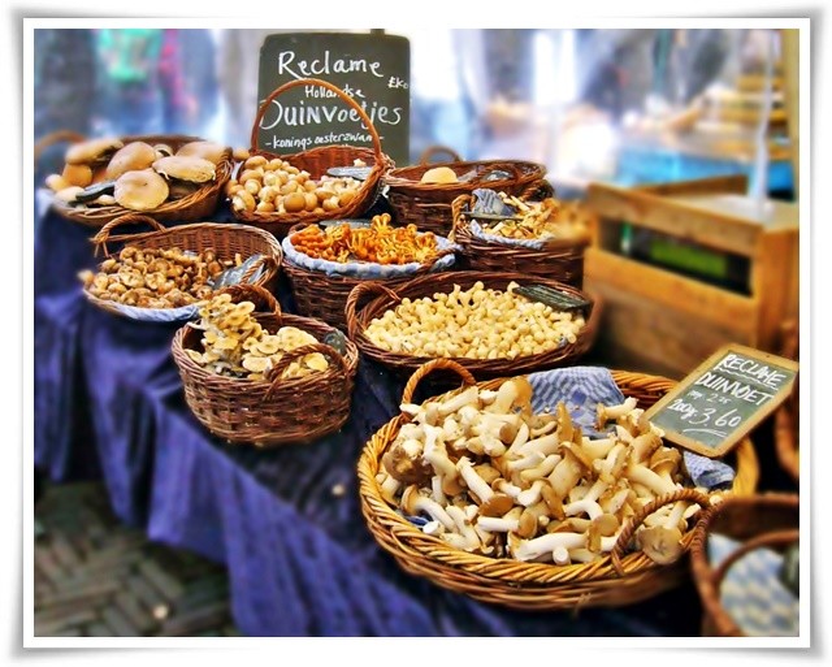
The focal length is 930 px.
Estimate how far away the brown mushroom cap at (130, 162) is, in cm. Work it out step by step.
Opposite edges: (104, 174), (157, 154)
Physical span ≈ 11.3 cm
Span in the image = √((157 − 104)² + (174 − 154)²) = 57 px
Distance from the camera = focal length × physical span ÷ span in the image = 930 × 11.3 ÷ 57 = 184.4 cm
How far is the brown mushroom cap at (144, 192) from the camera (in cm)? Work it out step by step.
Opposite edges: (113, 190), (169, 190)
Physical span ≈ 11.4 cm
Span in the image = 169 − 113 = 56 px
Distance from the camera = focal length × physical span ÷ span in the image = 930 × 11.4 ÷ 56 = 189.3 cm
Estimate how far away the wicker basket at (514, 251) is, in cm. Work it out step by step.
Opposite edges: (452, 227), (585, 253)
Physical span ≈ 26.5 cm
Span in the image = √((585 − 452)² + (253 − 227)²) = 136 px
Distance from the camera = focal length × physical span ÷ span in the image = 930 × 26.5 ÷ 136 = 181.2 cm
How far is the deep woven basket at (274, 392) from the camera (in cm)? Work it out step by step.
Opposite edges: (171, 353), (358, 353)
Physical span ≈ 31.5 cm
Span in the image = 358 − 171 = 187 px
Distance from the camera = focal length × physical span ÷ span in the image = 930 × 31.5 ÷ 187 = 156.7 cm
